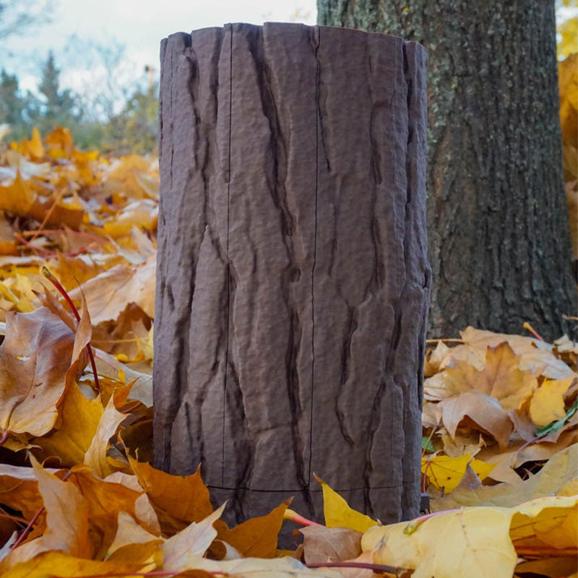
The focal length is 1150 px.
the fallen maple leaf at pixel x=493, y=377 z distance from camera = 50in
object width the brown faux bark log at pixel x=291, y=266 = 8in
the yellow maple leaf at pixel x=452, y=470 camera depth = 40in
